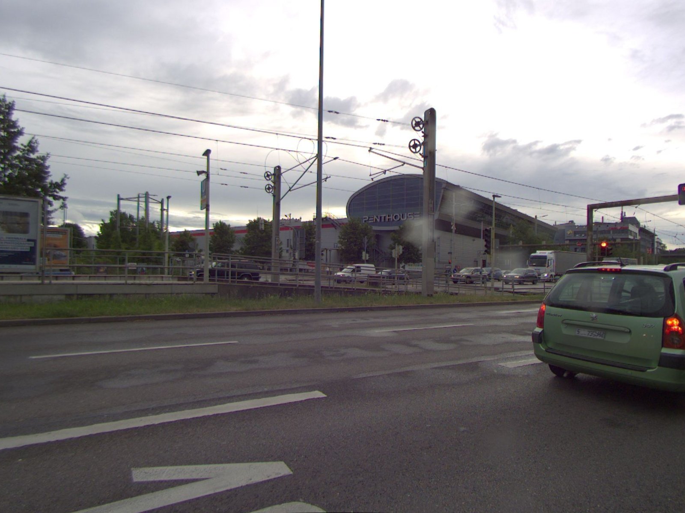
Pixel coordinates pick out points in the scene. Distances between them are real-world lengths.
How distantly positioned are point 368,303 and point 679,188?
19236 millimetres

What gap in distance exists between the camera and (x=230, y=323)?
928 centimetres

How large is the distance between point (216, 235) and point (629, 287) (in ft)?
261

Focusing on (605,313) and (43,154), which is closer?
(605,313)

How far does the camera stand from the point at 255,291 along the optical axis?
1387 centimetres

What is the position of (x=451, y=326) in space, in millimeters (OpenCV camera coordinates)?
(2490, 1536, 9637)

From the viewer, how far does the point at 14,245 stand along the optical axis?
1077cm

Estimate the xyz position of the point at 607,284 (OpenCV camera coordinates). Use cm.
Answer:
(288, 30, 458)

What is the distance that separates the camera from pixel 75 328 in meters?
8.26

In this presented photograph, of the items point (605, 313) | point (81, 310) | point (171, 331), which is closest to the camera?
point (605, 313)

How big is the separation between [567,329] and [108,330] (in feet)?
25.5

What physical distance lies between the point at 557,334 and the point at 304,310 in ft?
25.0

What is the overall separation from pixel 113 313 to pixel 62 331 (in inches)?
71.8

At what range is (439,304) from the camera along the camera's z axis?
1440 cm

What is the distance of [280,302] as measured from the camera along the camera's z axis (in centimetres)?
1225

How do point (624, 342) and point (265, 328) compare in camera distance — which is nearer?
point (624, 342)

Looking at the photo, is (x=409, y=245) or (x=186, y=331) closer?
(x=186, y=331)

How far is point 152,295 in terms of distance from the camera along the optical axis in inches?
457

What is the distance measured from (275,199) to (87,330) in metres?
19.7

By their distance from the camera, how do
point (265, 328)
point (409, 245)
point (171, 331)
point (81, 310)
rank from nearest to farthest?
point (171, 331) < point (265, 328) < point (81, 310) < point (409, 245)

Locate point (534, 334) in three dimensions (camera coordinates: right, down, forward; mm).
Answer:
(2413, 948, 5304)

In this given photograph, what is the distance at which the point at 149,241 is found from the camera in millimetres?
41709

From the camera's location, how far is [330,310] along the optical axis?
1202 centimetres
